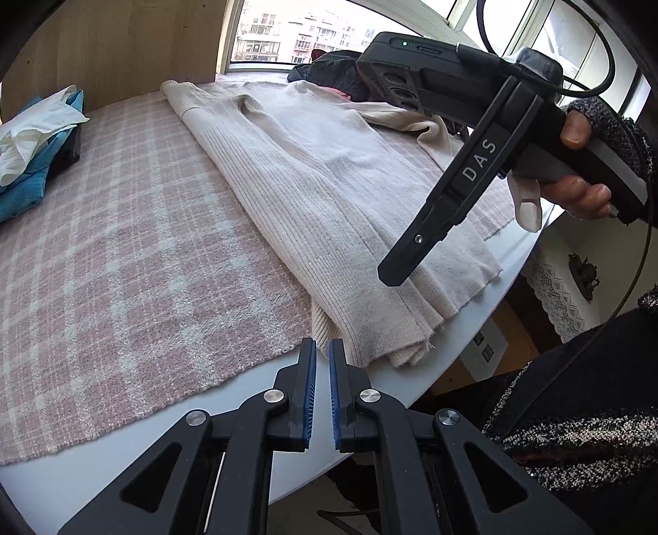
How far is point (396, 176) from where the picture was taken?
0.318 metres

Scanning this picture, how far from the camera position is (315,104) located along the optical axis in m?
0.409

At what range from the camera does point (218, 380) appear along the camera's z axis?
0.120m

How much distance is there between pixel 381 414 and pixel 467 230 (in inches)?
11.75

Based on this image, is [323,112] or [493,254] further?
[323,112]

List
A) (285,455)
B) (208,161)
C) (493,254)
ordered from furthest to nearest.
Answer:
(493,254) > (208,161) > (285,455)

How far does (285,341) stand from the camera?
0.147m

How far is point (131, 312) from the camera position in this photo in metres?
0.123

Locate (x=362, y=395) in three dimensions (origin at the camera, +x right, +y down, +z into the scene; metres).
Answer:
(0.011, 0.041, 0.074)

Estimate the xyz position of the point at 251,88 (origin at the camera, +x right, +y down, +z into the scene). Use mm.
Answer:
(-155, -369, 406)

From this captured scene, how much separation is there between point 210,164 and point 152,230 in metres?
0.101

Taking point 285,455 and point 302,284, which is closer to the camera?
point 285,455

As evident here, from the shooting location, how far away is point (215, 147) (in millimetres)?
224

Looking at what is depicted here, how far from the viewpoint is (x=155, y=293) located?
137 millimetres

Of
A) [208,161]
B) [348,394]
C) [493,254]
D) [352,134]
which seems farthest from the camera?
[352,134]

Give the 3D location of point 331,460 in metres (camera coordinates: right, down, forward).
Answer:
(0.002, 0.107, 0.112)

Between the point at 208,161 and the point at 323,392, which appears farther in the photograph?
the point at 208,161

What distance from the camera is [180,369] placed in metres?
0.117

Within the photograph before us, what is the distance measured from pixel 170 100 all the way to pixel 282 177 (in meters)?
0.299

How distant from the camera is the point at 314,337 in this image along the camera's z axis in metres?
0.152

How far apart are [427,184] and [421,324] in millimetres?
248

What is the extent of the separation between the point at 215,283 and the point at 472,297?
0.756ft

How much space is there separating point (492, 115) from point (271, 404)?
15.8cm
